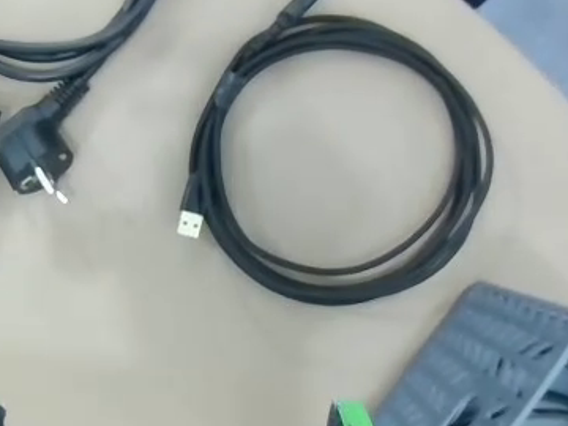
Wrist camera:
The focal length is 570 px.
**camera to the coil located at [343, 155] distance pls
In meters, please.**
approximately 0.328 meters

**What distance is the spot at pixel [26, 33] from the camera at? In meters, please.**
approximately 0.293 meters

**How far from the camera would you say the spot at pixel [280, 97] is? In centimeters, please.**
approximately 32.0 centimeters

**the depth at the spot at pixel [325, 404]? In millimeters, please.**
approximately 341 millimeters

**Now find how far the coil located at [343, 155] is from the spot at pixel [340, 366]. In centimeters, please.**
approximately 12.7 centimeters

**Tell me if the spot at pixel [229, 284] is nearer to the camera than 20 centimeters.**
no

